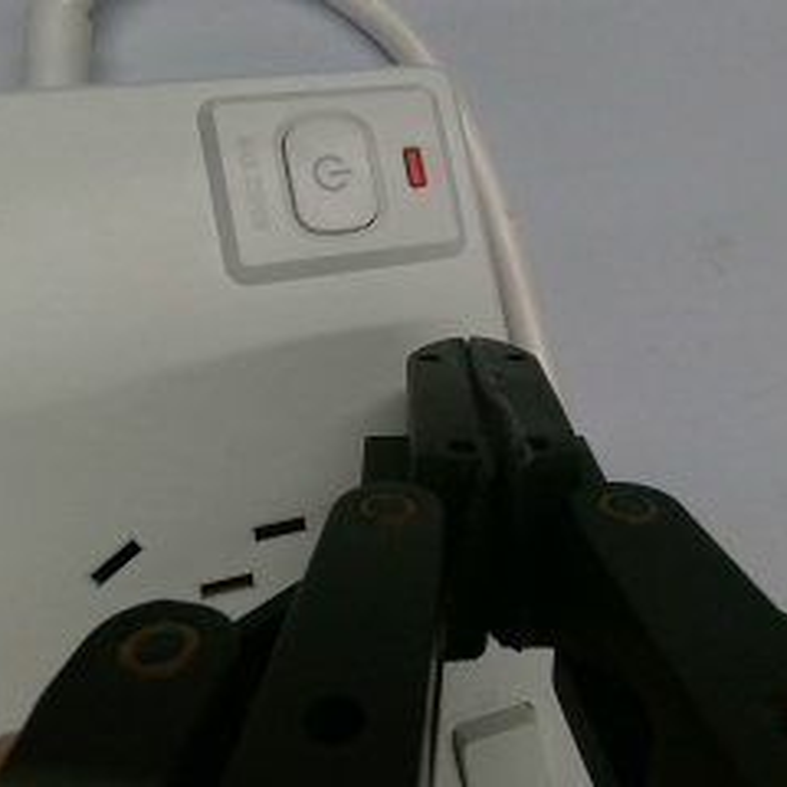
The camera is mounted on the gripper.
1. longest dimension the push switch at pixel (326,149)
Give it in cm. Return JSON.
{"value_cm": 1.8}
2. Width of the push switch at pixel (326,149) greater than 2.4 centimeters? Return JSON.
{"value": false}
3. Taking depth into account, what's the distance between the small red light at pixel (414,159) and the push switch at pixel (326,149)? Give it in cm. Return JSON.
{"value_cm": 1.4}
